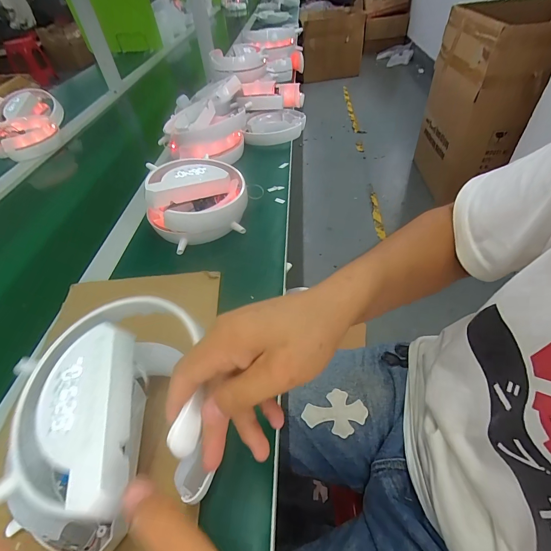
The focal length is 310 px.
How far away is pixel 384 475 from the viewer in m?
0.350

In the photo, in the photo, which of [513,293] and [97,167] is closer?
[513,293]

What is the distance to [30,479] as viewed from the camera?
19.8cm

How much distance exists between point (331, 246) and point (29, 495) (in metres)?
1.383

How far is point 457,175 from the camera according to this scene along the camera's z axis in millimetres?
1540

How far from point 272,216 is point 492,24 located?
1.554 m

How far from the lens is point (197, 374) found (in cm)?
19.3

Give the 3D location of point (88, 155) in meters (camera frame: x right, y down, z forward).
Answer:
(-0.733, -0.473, 1.223)

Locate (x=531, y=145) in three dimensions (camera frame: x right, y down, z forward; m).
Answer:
(1.120, -0.570, 1.362)

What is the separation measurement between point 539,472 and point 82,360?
35.2 centimetres

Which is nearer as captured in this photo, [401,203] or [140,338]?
[140,338]

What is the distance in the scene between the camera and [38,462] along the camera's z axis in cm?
20.2

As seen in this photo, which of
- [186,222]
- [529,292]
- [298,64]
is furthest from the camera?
[298,64]

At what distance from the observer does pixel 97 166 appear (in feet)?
4.167

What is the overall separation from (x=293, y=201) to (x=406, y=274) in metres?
1.486

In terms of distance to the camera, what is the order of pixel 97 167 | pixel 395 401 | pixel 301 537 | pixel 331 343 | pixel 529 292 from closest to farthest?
pixel 331 343
pixel 529 292
pixel 395 401
pixel 301 537
pixel 97 167

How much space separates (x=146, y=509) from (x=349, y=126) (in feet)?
8.367

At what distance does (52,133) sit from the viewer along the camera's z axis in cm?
79.3

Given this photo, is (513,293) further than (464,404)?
No

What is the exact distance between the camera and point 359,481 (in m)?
0.391

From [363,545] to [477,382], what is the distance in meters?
0.218

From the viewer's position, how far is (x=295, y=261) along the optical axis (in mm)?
1436

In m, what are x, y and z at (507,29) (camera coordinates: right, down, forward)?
(0.857, -0.909, 1.150)
